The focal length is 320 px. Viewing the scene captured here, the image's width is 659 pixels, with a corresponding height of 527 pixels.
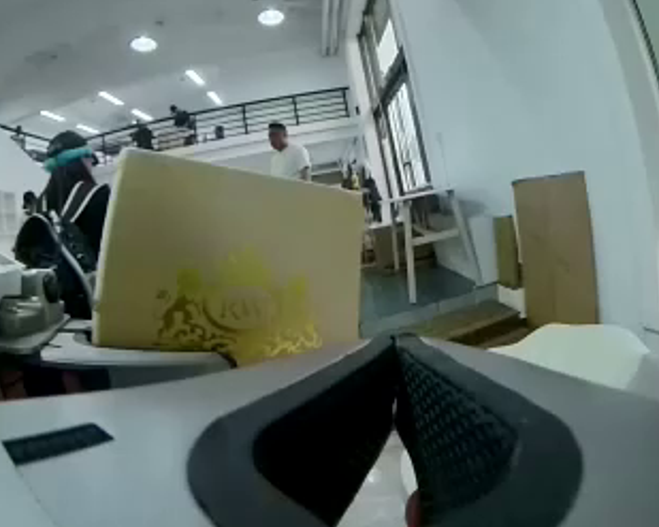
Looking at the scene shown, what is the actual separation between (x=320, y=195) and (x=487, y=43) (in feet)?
6.803

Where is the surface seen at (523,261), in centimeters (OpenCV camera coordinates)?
(120.3, 3.4, 181.1)

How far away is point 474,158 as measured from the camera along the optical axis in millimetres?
2130

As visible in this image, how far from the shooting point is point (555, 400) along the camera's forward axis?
0.064 m

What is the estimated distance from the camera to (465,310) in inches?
81.02

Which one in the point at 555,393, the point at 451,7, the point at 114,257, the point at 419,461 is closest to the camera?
the point at 555,393

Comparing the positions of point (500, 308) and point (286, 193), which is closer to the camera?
point (286, 193)

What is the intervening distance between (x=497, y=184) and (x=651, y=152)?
3.727 feet

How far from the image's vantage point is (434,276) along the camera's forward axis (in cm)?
267.6

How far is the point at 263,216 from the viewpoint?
21.0 centimetres

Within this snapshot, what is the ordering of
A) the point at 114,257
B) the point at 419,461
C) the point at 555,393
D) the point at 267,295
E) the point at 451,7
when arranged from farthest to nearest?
1. the point at 451,7
2. the point at 267,295
3. the point at 114,257
4. the point at 419,461
5. the point at 555,393

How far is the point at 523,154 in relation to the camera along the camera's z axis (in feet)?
5.095

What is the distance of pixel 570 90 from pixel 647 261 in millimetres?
834

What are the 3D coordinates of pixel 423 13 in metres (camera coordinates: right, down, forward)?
(0.758, -2.180, 2.191)

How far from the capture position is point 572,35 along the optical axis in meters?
0.896

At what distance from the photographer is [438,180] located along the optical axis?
292.2 cm

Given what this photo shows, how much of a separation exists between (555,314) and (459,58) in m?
1.887

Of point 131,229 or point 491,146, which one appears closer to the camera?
point 131,229

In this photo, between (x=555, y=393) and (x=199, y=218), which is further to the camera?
(x=199, y=218)

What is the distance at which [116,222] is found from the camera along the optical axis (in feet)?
0.590

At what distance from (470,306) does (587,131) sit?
4.548ft

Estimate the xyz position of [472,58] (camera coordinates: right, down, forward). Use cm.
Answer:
(94.4, -137.2, 173.5)

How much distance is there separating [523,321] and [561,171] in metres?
1.017
